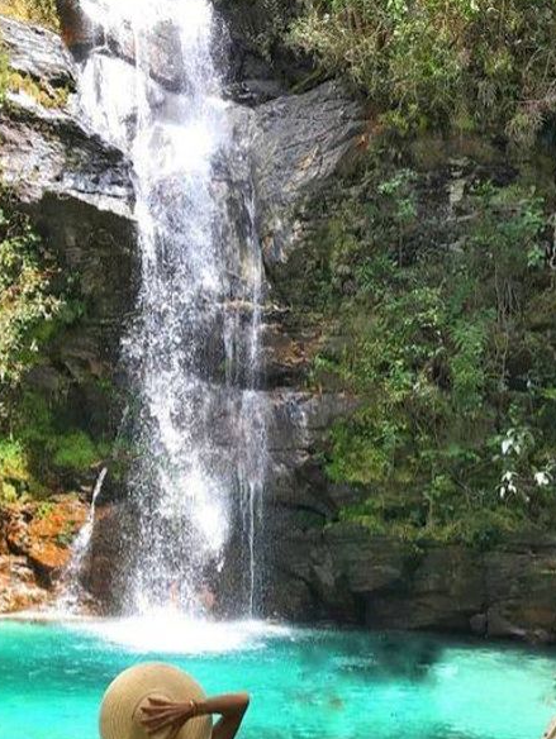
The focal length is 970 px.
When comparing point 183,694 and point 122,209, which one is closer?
point 183,694

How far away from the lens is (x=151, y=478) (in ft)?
50.9

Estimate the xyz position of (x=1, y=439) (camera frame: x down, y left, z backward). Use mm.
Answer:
(1139, 4487, -15555)

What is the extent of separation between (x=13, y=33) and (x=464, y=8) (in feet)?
26.8

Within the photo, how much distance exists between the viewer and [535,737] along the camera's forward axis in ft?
27.5

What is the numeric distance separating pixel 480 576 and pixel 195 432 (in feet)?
16.8

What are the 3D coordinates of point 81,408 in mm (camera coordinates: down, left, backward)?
(650, 3283, -16142)

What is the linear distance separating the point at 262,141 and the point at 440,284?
490cm

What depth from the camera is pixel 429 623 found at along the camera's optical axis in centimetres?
1331

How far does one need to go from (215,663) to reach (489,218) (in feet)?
27.9

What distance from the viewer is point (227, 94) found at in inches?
792

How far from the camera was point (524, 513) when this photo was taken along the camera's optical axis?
13709mm

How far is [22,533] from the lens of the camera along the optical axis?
1487 centimetres

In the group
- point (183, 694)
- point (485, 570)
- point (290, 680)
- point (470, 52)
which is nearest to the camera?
point (183, 694)

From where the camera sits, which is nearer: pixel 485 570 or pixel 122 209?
pixel 485 570

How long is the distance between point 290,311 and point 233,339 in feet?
3.45

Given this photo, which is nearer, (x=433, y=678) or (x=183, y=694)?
(x=183, y=694)

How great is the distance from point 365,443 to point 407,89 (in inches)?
242

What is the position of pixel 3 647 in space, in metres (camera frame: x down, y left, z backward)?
(3.28, 3.25, -11.07)

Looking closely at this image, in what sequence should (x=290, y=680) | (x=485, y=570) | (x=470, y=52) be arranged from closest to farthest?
1. (x=290, y=680)
2. (x=485, y=570)
3. (x=470, y=52)

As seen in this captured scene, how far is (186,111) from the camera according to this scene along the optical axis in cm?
1960

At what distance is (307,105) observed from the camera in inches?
744

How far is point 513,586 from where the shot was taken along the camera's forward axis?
13.0 m
